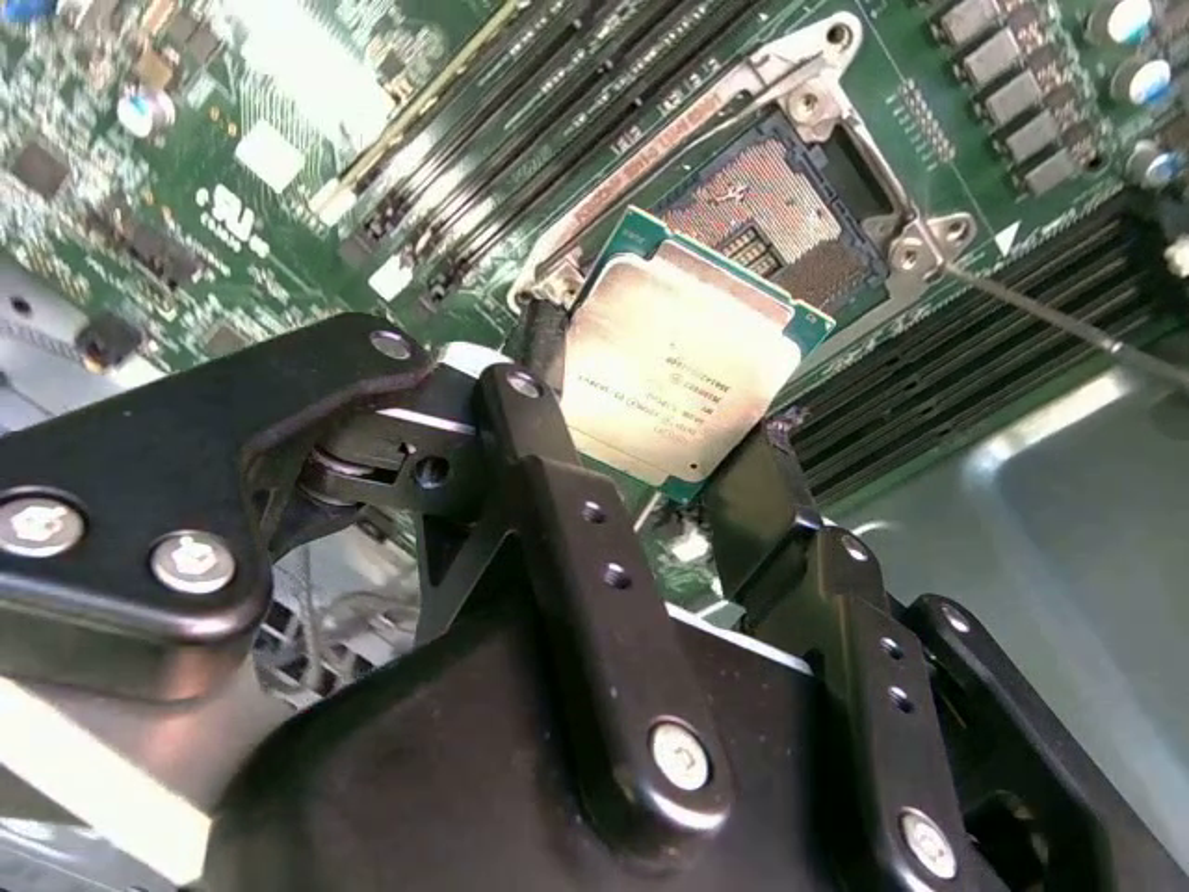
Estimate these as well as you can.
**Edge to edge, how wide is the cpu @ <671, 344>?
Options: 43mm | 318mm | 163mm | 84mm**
43mm

